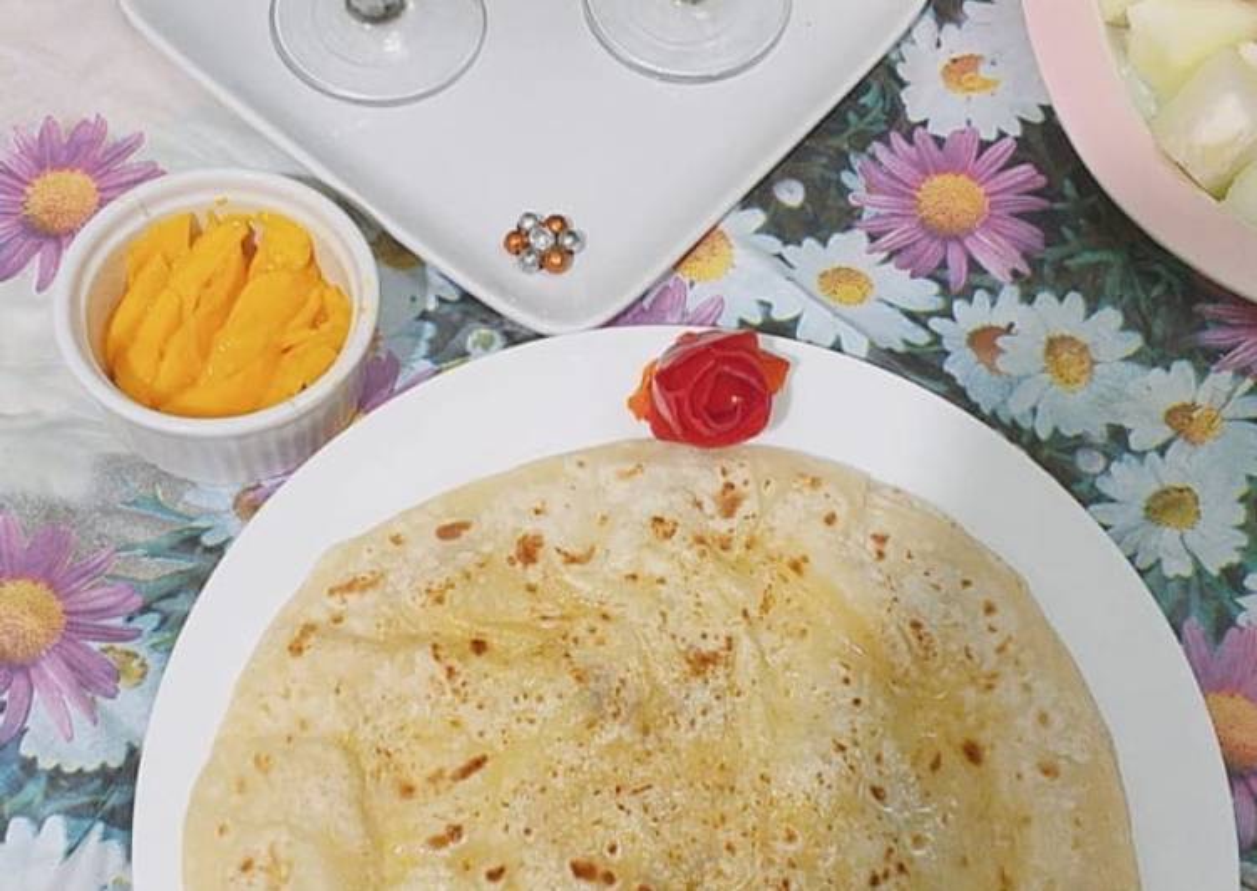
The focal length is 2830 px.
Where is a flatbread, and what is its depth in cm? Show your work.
Location: (660, 697)
Edges: (231, 704), (1088, 697)
Size in pixels = √((1088 − 231)² + (704 − 697)²) = 857 px
Actual size ≈ 21.8 cm
Depth = focal length × actual size ÷ size in pixels = 2830 × 21.8 ÷ 857 = 72.0 cm
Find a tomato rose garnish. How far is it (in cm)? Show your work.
Location: (710, 389)
Edges: (630, 409), (789, 367)
Size in pixels = √((789 − 630)² + (409 − 367)²) = 164 px
Actual size ≈ 4.3 cm
Depth = focal length × actual size ÷ size in pixels = 2830 × 4.3 ÷ 164 = 74.2 cm
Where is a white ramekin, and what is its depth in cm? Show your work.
Location: (226, 434)
Edges: (116, 200), (317, 448)
Size in pixels = √((317 − 116)² + (448 − 200)²) = 319 px
Actual size ≈ 8.6 cm
Depth = focal length × actual size ÷ size in pixels = 2830 × 8.6 ÷ 319 = 76.3 cm
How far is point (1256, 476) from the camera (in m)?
0.798
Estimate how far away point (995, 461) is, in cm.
74.9
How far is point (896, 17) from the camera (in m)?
0.861
